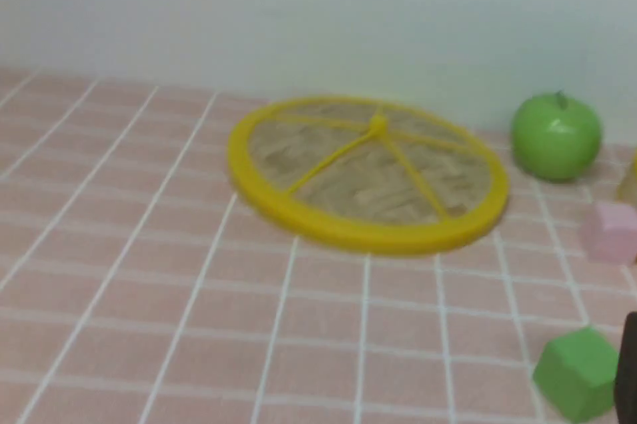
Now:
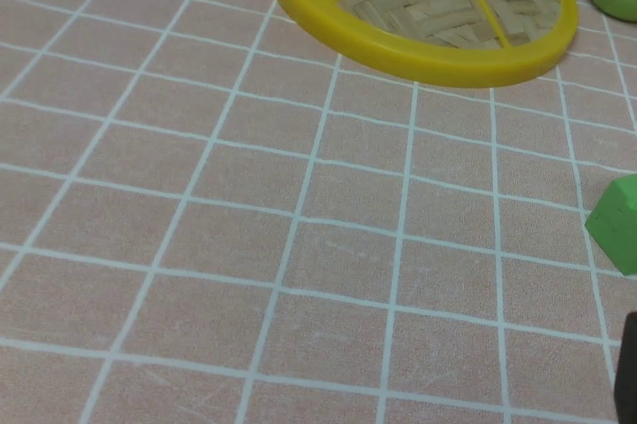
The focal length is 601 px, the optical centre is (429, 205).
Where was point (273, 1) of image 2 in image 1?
[233, 194]
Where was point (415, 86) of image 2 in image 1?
[367, 259]
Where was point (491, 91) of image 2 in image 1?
[436, 257]
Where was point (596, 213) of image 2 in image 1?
[539, 367]
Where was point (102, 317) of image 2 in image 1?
out of view
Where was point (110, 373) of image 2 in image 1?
out of view
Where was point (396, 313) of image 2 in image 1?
out of view
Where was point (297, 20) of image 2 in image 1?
[256, 210]
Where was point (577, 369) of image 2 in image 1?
out of view
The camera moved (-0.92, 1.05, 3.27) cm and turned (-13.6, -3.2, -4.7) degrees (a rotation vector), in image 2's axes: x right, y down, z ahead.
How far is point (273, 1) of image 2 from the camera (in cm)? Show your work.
Same point in image 1: (233, 194)
Lens distortion: small
Without the rotation = (233, 194) rotated by (13.6, 3.2, 4.7) degrees = (271, 34)
Disparity in y = 34 - 1 = 33 px
Pixels from centre = 34 - 205 = -171 px
Depth = (focal length * move down - pixels from centre * move ahead) / disparity = (601 * 1.05 - (-171) * 3.27) / 33 = (631.05 - (-559.17)) / 33 = 1190.22 / 33 = 36.1 cm
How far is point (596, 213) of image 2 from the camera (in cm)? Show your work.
Same point in image 1: (539, 367)
Lens distortion: small
Without the rotation = (539, 367) rotated by (13.6, 3.2, 4.7) degrees = (562, 231)
Disparity in x = 562 - 596 = -34 px
Pixels from centre = 562 - 429 = 133 px
Depth = (focal length * move right - pixels from centre * move ahead) / disparity = (601 * (-0.92) - 133 * 3.27) / (-34) = (-552.92 - 434.91) / (-34) = -987.83 / (-34) = 29.1 cm
